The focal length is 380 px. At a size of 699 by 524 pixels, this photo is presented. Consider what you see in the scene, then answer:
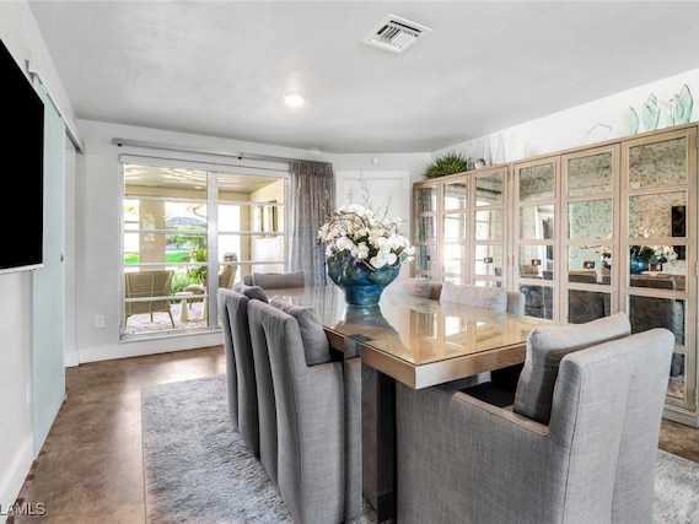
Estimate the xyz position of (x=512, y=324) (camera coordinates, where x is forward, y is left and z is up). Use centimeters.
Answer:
(177, -76, -29)

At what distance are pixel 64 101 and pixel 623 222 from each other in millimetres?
4482

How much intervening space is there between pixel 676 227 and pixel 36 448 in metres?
4.13

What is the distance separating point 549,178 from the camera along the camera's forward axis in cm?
337

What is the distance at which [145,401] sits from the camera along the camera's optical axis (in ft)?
9.51

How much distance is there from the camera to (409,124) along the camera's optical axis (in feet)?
13.2

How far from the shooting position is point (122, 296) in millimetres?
4161

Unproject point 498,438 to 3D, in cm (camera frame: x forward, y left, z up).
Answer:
(111, -43, -52)

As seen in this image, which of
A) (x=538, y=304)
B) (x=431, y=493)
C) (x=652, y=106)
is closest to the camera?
(x=431, y=493)

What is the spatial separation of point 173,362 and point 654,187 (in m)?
4.40

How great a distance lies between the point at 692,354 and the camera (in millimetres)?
2498

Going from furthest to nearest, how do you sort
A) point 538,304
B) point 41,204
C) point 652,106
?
point 538,304 > point 652,106 > point 41,204

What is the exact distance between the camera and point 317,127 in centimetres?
406

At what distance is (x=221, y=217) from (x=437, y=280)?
2.75 m

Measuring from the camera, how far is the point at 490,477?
1.13 metres

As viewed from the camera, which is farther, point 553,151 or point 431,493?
point 553,151

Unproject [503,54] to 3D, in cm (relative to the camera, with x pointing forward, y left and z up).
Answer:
(255, -102, 138)

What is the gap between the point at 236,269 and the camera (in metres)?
4.84

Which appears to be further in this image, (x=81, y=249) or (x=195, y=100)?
(x=81, y=249)

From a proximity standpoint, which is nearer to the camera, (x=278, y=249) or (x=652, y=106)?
(x=652, y=106)

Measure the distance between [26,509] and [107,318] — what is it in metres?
2.63

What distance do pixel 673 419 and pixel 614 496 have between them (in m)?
1.91

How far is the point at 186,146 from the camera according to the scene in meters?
4.29
